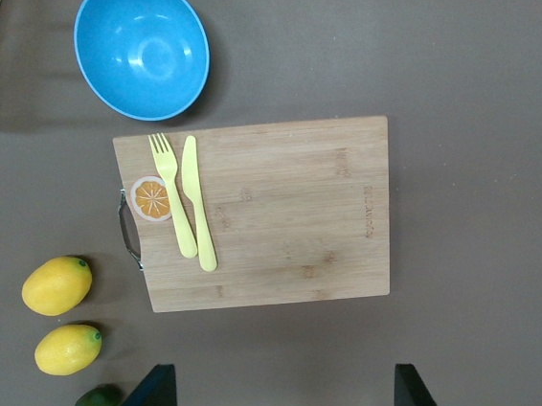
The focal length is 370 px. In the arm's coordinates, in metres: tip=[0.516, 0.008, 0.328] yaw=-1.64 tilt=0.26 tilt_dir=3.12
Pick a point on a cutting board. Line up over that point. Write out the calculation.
Cutting board: pixel (297, 191)
Where the gripper would land: (297, 195)
Gap right in the picture ≈ 0.000 m
Gap up in the picture ≈ 0.004 m
Picture right, in the arm's axes = (cos(yaw), sin(yaw)) = (cos(-1.64), sin(-1.64)) = (-0.069, -0.998)
Picture up, in the arm's axes = (-sin(yaw), cos(yaw)) = (0.998, -0.069)
Move = gap right × picture right + gap up × picture up = 0.000 × (-0.069, -0.998) + 0.004 × (0.998, -0.069) = (0.004, 0.000) m
New position = tip + move = (0.516, 0.008) + (0.004, 0.000) = (0.520, 0.008) m
Length of the move = √(0.004² + 0.000²) = 0.004 m
Lined up already (within 0.02 m)? 0.004 < 0.02, so yes
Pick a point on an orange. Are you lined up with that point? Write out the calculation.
Orange: pixel (149, 196)
Where the gripper would land: (297, 195)
Gap right in the picture ≈ -0.182 m
Gap up in the picture ≈ 0.003 m
Picture right, in the arm's axes = (cos(yaw), sin(yaw)) = (cos(-1.64), sin(-1.64)) = (-0.069, -0.998)
Picture up, in the arm's axes = (-sin(yaw), cos(yaw)) = (0.998, -0.069)
Move = gap right × picture right + gap up × picture up = -0.182 × (-0.069, -0.998) + 0.003 × (0.998, -0.069) = (0.016, 0.181) m
New position = tip + move = (0.516, 0.008) + (0.016, 0.181) = (0.532, 0.189) m
Length of the move = √(0.016² + 0.181²) = 0.182 m
Lined up (within 0.02 m)? 0.182 ≥ 0.02, so no
